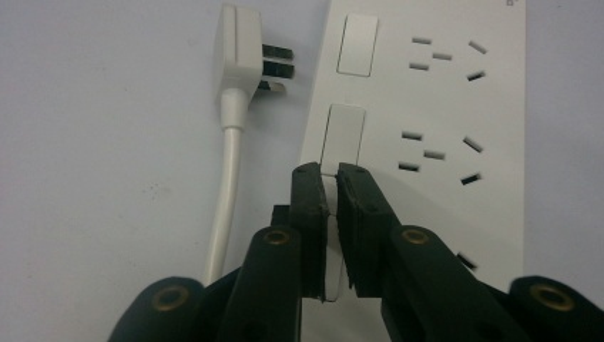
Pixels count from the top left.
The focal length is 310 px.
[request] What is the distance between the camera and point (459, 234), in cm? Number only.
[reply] 10.9
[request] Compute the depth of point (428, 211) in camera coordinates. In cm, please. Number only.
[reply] 11.1
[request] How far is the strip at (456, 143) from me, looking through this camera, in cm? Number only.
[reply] 11.8
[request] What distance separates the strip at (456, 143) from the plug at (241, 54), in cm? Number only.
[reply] 9.0
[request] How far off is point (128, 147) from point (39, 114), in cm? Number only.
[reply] 5.4
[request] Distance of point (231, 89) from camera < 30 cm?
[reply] Yes.
